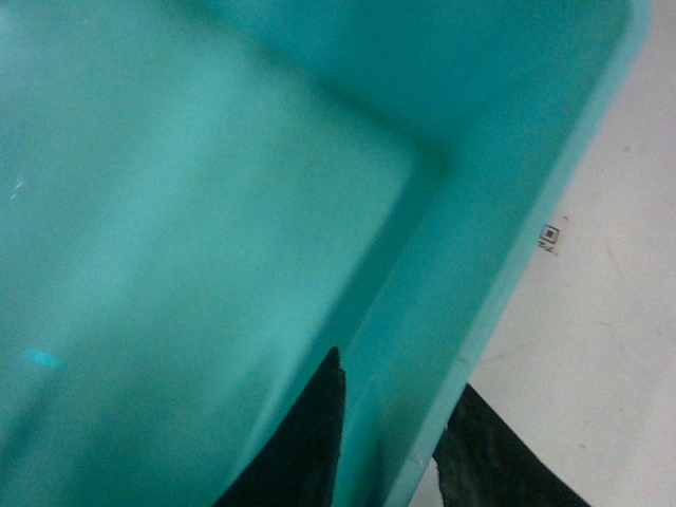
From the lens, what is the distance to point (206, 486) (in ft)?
0.529

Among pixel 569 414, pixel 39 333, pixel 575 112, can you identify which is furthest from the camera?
pixel 569 414

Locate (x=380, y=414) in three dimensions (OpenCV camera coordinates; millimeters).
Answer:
(8, 36, 99)

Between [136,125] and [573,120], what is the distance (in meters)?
0.157

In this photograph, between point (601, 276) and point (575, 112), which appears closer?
point (575, 112)

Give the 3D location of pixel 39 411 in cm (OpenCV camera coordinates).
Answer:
(-11.4, 5.6, 15.7)

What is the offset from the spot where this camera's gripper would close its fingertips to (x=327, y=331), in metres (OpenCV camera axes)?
(-0.016, 0.004, 0.067)

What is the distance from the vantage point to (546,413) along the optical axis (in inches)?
7.07

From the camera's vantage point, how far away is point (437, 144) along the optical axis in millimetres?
169

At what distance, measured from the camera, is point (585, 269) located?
0.192 meters

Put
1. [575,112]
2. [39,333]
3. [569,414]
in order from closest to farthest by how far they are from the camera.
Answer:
1. [575,112]
2. [39,333]
3. [569,414]

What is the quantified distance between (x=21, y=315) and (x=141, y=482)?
3.04 inches

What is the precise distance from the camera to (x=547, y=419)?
0.179 m

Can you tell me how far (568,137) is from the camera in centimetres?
8.1

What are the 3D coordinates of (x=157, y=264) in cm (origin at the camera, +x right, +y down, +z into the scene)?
(-7.3, 0.1, 16.5)

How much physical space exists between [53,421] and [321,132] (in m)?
0.150

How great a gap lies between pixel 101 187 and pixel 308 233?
0.274 feet

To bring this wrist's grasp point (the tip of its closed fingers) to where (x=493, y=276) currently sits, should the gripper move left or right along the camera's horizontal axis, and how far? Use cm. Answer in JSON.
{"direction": "right", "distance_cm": 1.8}

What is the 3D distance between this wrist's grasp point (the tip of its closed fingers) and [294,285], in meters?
0.075

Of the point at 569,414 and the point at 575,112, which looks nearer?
the point at 575,112

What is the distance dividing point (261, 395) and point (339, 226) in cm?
7.3

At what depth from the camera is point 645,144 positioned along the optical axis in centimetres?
20.4

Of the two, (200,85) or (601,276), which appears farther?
(601,276)

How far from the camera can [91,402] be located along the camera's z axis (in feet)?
0.526

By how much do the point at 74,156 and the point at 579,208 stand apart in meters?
0.219

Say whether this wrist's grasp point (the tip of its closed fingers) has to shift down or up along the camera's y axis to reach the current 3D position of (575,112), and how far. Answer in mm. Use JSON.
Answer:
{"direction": "up", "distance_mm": 53}

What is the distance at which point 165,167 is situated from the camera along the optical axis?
16.8 centimetres
